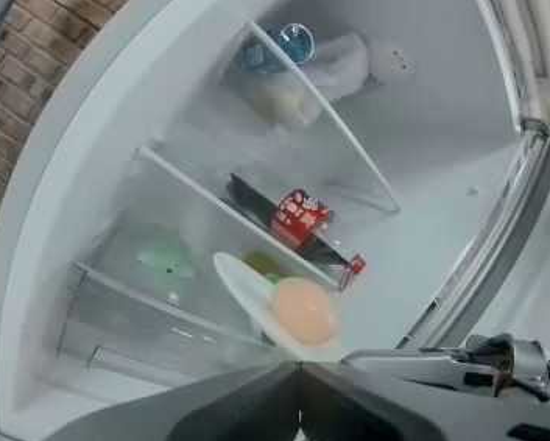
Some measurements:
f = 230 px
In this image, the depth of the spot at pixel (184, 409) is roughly 0.058 m.
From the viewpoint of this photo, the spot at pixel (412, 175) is 0.456 m away.
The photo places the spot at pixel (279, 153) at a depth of 0.604 m.
